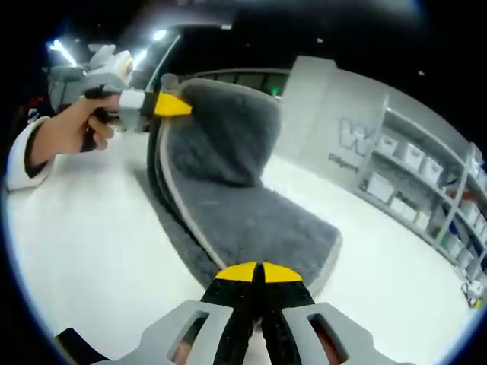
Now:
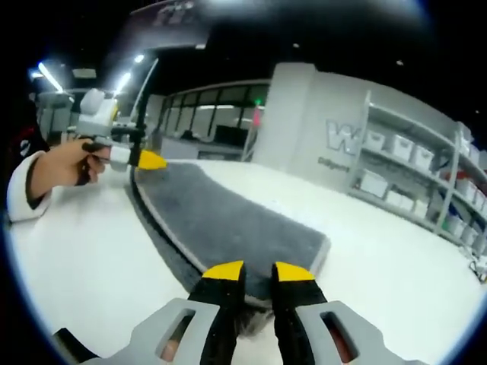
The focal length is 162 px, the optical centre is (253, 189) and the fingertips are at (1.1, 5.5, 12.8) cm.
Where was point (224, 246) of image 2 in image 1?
[237, 230]
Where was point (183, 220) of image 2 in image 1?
[194, 194]
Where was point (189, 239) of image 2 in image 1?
[200, 215]
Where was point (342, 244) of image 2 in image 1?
[351, 242]
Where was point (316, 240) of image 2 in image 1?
[330, 233]
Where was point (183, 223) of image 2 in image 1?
[195, 198]
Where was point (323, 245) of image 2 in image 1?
[337, 239]
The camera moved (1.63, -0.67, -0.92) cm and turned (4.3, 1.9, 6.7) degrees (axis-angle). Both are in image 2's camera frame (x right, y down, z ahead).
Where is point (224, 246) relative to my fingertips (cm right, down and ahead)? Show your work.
Match in image 1: (237, 230)
Lens distortion: too large to triangulate
Depth by eye ~ 13.6 cm
Right of the camera ~ -2.6 cm
Down from the camera ~ 5.1 cm
From the fingertips = (right, down, depth) - fingertips = (-2.6, 5.1, 13.6) - (1.1, 5.5, 12.8) = (-3.7, -0.4, 0.8) cm
Is that point where the fingertips would close? maybe
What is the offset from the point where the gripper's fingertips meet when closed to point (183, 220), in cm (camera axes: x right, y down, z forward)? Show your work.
Match in image 1: (194, 194)
Lens distortion: small
With the camera's turn undone = (194, 194) rotated by (-4.3, -1.9, -6.7) degrees = (189, 214)
Parallax in x = 189 - 183 = 6 px, too small to triangulate
Depth by eye ~ 16.8 cm
Right of the camera ~ -7.9 cm
Down from the camera ~ 3.4 cm
From the fingertips = (right, down, depth) - fingertips = (-7.9, 3.4, 16.8) - (1.1, 5.5, 12.8) = (-9.0, -2.1, 4.0) cm
Is that point where the fingertips would close? no
